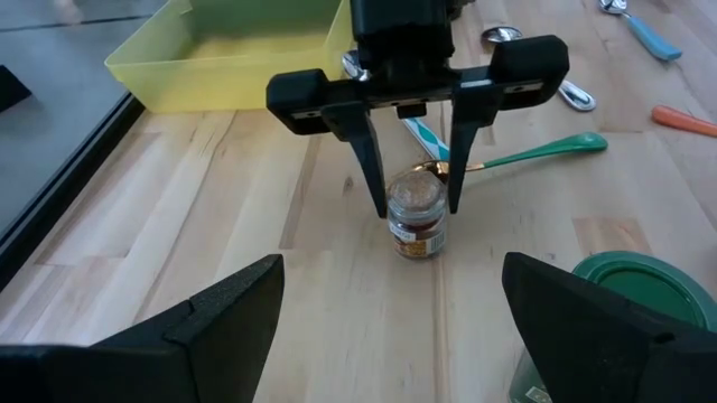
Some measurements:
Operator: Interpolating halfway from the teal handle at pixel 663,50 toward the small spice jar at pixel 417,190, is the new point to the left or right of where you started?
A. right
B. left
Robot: B. left
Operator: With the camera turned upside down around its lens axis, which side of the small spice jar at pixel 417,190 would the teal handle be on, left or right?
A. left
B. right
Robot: A. left
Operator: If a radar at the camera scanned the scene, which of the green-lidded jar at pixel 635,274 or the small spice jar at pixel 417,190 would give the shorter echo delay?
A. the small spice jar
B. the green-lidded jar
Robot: B. the green-lidded jar
